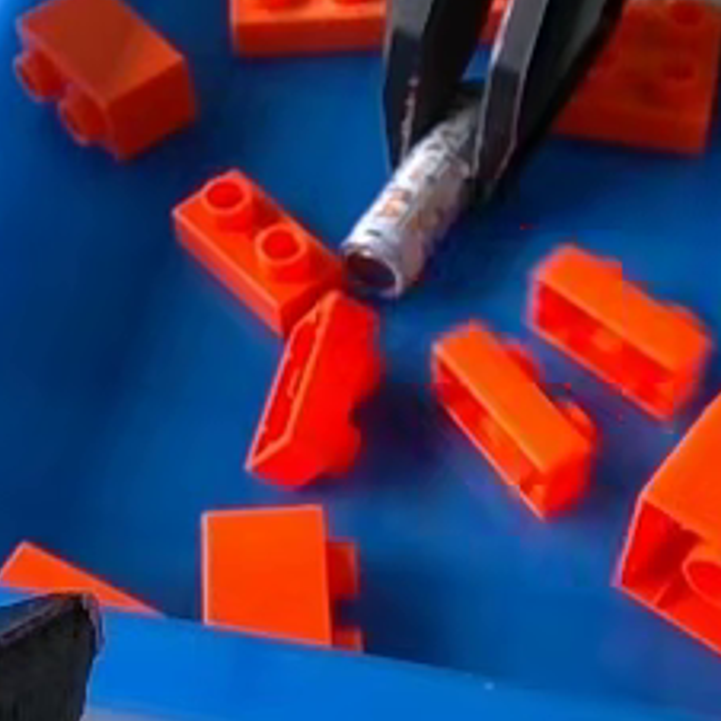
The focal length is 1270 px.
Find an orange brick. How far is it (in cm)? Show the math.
Location: (116, 81)
Endpoints: (38, 7), (166, 136)
Size in the image = √((166 - 38)² + (136 - 7)²) = 182 px
Real size ≈ 3.3 cm
Distance = focal length · real size / size in the image = 1270 · 3.3 / 182 = 23.0 cm
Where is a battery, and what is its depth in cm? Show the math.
Location: (422, 202)
Endpoints: (389, 179), (453, 222)
Size in the image = √((453 - 389)² + (222 - 179)²) = 77 px
Real size ≈ 1.3 cm
Distance = focal length · real size / size in the image = 1270 · 1.3 / 77 = 21.4 cm
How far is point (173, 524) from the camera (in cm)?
20.0
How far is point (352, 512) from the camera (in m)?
0.201
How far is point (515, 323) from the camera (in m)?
0.217
